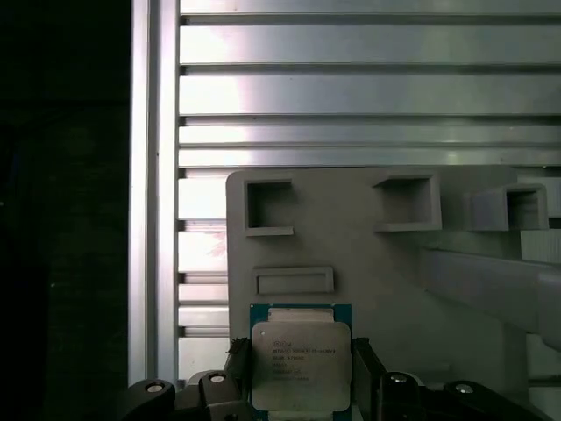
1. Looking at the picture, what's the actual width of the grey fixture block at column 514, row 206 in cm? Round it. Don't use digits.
Three centimetres.
